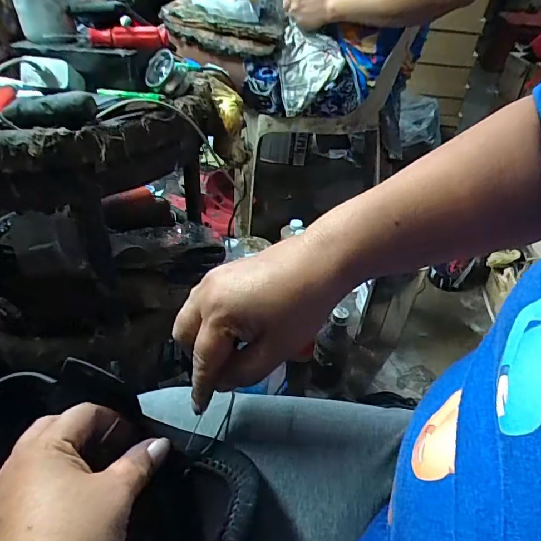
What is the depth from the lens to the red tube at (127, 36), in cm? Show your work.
Edge pixels: (87, 37), (169, 37)
Actual span across the view ~ 9.7 cm
Span in pixels = 169 - 87 = 82 px
Focal length ~ 430 px
Distance from the camera = focal length * actual span / span in pixels = 430 * 9.7 / 82 = 50.9 cm
